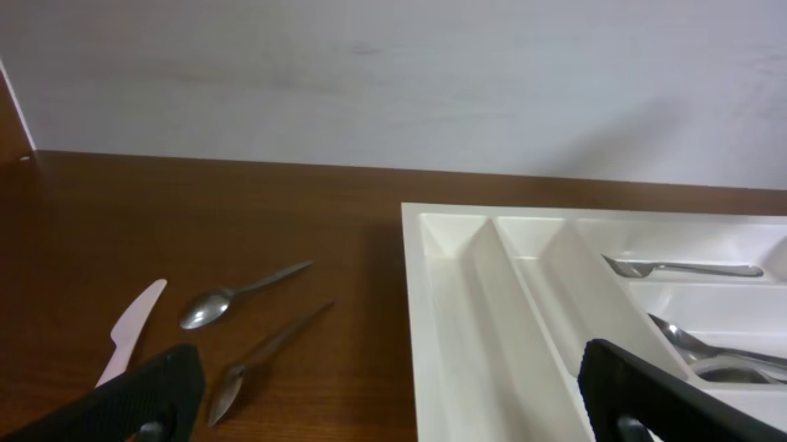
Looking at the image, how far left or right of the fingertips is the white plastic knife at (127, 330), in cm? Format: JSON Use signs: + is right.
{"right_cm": -21}
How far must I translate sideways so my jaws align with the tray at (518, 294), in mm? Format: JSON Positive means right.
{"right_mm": 101}
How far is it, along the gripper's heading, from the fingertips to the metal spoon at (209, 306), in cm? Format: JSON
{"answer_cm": 19}
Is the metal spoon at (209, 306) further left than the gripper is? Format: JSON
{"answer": true}
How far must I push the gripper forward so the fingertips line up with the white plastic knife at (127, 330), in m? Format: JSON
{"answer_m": 0.17}
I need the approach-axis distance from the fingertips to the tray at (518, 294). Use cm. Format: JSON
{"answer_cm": 20}
